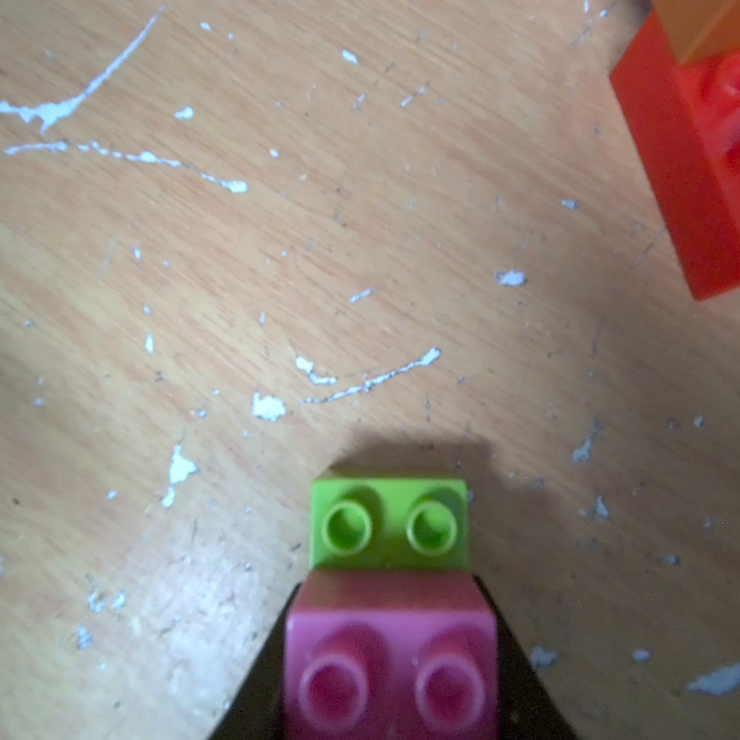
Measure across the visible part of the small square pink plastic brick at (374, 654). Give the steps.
True size: about 3.3 cm
Edges: (285, 654), (496, 654)
Size in pixels = 496 - 285 = 211 px
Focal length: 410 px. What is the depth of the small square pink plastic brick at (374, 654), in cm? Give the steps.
Depth = focal length * true size / size in pixels = 410 * 3.3 / 211 = 6.4 cm
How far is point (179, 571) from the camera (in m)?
0.100
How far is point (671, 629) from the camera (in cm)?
9.8
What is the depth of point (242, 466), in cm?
10.3
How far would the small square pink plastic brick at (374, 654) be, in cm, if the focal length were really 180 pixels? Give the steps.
Depth = focal length * true size / size in pixels = 180 * 3.3 / 211 = 2.8 cm
